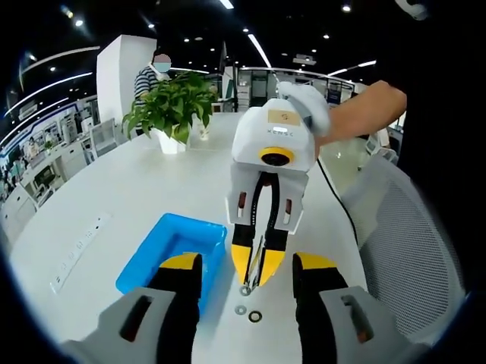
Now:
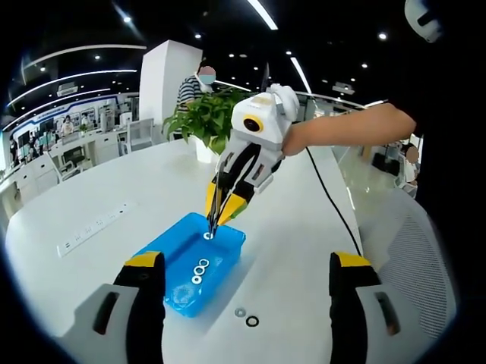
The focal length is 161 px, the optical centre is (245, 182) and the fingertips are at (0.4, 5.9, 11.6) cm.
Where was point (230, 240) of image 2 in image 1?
[211, 234]
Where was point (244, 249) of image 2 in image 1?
[228, 240]
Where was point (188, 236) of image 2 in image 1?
[169, 238]
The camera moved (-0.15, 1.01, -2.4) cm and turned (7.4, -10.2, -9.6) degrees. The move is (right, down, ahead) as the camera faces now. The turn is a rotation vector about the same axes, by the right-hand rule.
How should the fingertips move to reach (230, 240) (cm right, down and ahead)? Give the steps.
Same point in image 1: (211, 234)
Lens distortion: small
Corrected for the turn = (211, 234) rotated by (-7.4, 10.2, 9.6) degrees = (229, 252)
Shift in y = 252 - 240 = 12 px
Pixels from centre = 252 - 182 = 70 px
Depth = (focal length * move down - pixels from centre * move ahead) / shift = (161 * 1.01 - 70 * (-2.4)) / 12 = (162.61 - (-168)) / 12 = 330.61 / 12 = 27.6 cm
Right of the camera ≈ -2.8 cm
Down from the camera ≈ 10.4 cm
Offset = (right, down, depth) - fingertips = (-2.8, 10.4, 27.6) - (0.4, 5.9, 11.6) = (-3.2, 4.5, 16.0) cm
Between the fingers? no
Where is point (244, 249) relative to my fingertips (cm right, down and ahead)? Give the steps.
Same point in image 1: (228, 240)
Lens distortion: too large to triangulate
Estimated depth ≈ 29.2 cm
Right of the camera ≈ -0.2 cm
Down from the camera ≈ 13.0 cm
Offset = (right, down, depth) - fingertips = (-0.2, 13.0, 29.2) - (0.4, 5.9, 11.6) = (-0.6, 7.1, 17.6) cm
Between the fingers? no
